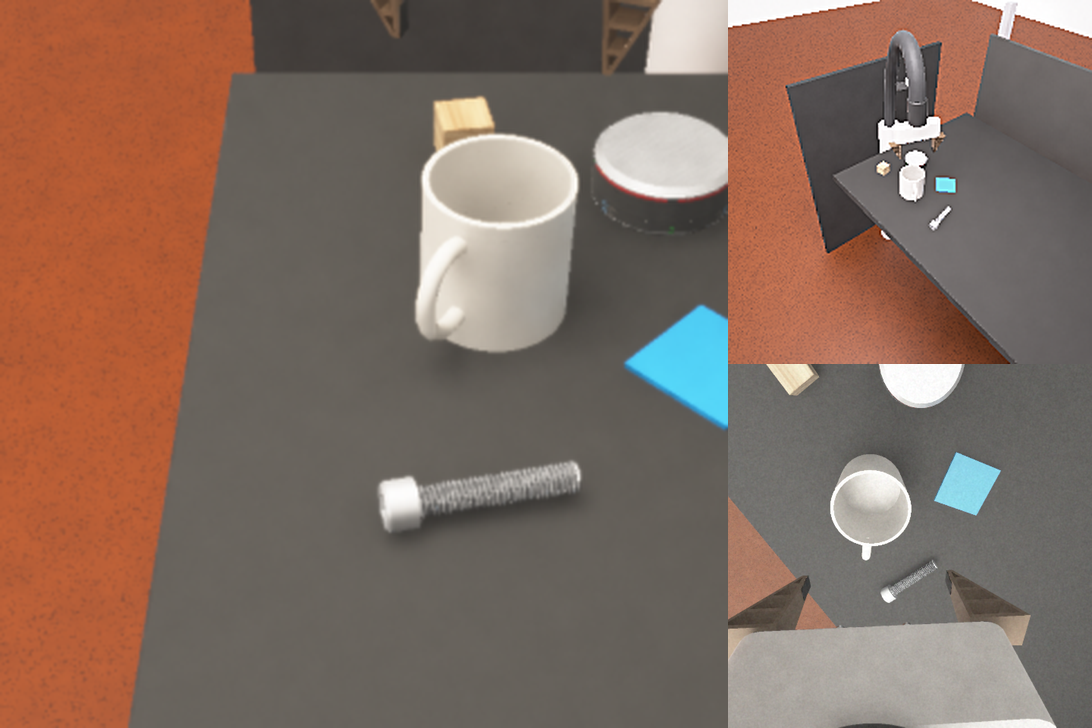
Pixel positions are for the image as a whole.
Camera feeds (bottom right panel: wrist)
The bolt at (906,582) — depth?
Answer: 0.396 meters
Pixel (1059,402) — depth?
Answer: 0.315 meters
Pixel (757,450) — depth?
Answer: 0.294 meters
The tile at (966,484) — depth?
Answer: 0.346 meters
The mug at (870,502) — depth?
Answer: 0.340 meters
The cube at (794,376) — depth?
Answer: 0.240 meters
